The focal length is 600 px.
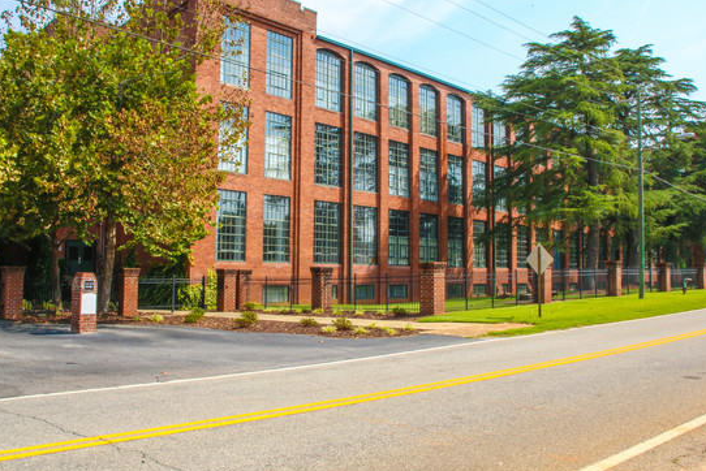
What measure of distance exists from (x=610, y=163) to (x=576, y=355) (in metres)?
26.4

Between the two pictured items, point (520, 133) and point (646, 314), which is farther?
point (520, 133)

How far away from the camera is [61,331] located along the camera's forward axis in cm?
1681

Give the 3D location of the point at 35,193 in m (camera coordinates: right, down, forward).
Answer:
(-9.74, -1.30, 18.56)

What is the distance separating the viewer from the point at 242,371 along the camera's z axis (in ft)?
36.5

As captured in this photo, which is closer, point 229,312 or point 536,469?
point 536,469

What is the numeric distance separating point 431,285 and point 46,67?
14.8m

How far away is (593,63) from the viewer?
1423 inches

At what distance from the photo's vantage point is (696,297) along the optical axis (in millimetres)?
31998

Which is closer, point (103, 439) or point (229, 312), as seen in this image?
point (103, 439)

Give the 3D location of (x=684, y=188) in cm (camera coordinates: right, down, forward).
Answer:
(2316, -333, 4215)

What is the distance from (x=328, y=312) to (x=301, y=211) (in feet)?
30.8

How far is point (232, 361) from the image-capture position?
1245cm

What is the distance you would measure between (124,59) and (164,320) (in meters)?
8.91

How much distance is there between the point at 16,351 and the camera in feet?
42.5

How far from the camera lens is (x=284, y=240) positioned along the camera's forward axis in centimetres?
3235

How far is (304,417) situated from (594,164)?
115 feet

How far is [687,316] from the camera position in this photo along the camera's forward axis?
2209 cm

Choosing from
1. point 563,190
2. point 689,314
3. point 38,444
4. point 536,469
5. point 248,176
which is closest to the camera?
point 536,469

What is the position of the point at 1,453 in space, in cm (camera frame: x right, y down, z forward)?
(-322, 200, 558)

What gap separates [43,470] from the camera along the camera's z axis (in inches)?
198

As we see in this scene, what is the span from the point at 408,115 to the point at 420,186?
4784 mm

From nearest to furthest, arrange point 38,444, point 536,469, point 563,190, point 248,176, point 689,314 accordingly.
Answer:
point 536,469
point 38,444
point 689,314
point 248,176
point 563,190
